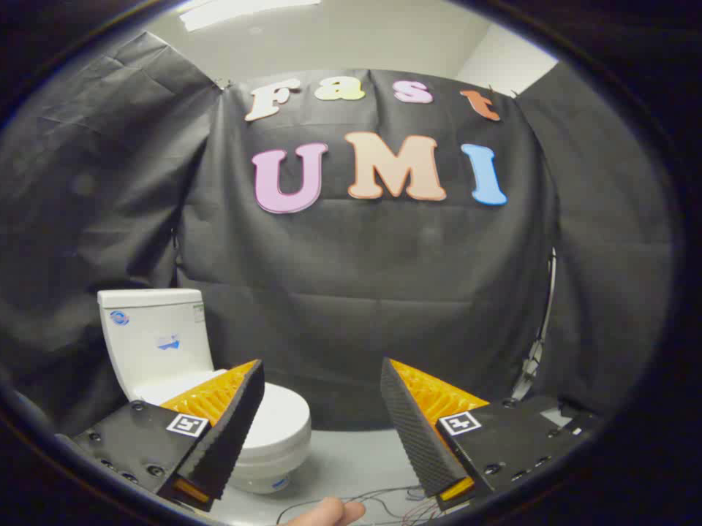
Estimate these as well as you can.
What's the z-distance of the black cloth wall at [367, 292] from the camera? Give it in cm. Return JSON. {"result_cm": 75.8}
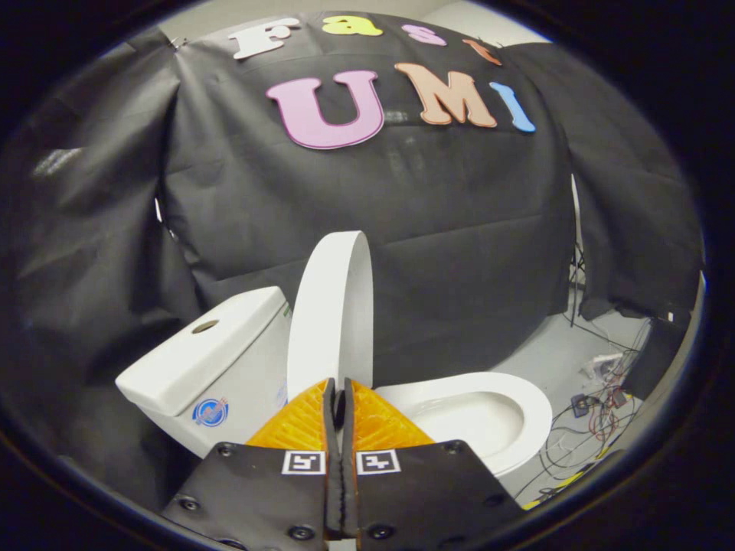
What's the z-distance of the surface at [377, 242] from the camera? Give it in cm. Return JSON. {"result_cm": 66.8}
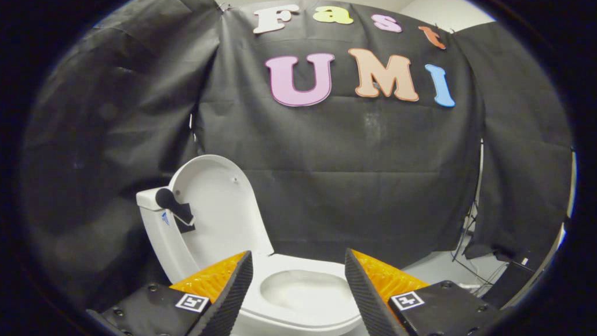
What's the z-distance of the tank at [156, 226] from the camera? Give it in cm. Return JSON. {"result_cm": 33.7}
